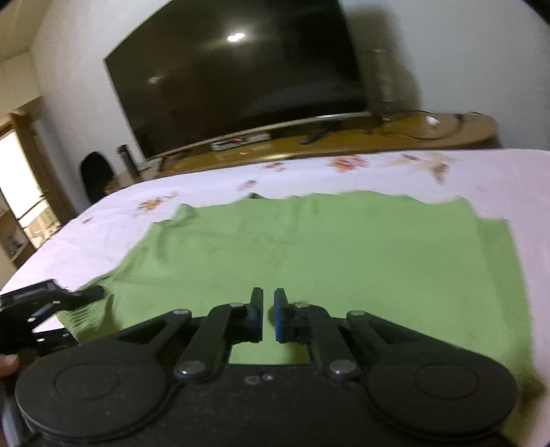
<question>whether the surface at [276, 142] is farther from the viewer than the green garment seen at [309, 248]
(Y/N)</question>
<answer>Y</answer>
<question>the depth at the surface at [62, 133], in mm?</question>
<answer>1859</answer>
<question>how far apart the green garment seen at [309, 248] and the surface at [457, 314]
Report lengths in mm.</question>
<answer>144</answer>
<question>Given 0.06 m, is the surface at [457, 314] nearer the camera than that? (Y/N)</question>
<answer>N</answer>
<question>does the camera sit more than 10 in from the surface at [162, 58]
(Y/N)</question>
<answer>Y</answer>
